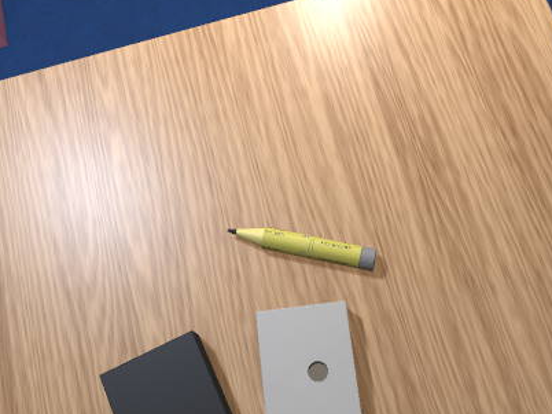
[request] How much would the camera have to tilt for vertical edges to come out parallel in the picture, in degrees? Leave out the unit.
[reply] 71
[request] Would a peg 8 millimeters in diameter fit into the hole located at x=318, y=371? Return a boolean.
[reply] True
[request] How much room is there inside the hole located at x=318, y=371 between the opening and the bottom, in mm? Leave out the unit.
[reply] 18
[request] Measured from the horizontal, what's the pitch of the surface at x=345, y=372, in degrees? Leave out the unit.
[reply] 0
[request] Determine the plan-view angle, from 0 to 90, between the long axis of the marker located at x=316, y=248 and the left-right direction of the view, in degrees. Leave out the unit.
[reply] 13
